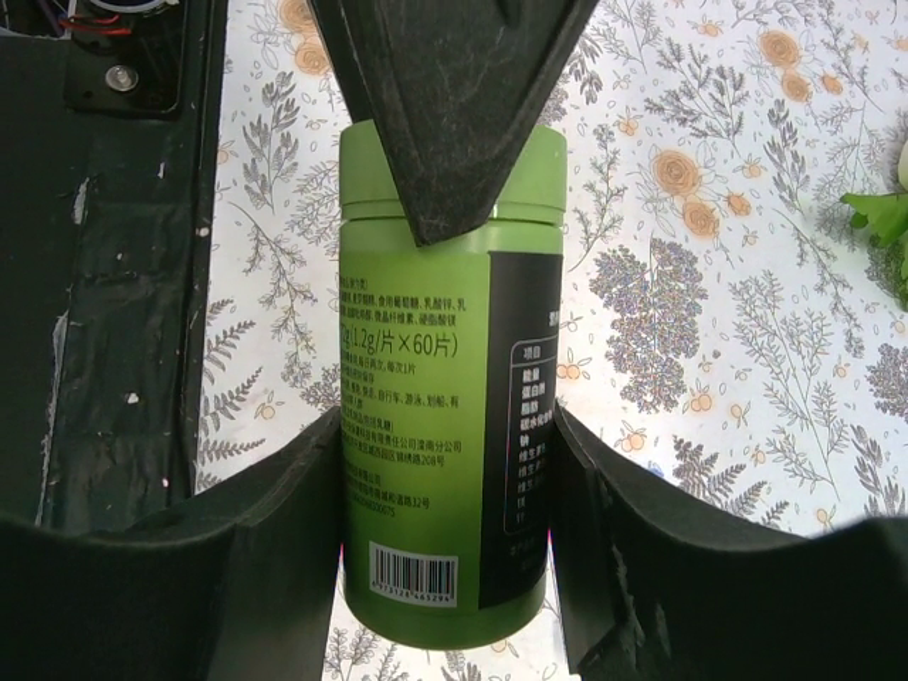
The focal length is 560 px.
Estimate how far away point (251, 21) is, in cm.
39.8
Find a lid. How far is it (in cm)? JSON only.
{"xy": [536, 183], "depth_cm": 10.5}
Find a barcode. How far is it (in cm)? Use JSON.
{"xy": [407, 578], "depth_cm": 11.1}
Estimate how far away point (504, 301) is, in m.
0.10
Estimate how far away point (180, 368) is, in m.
0.33
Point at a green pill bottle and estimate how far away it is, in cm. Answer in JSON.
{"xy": [449, 325], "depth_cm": 10.4}
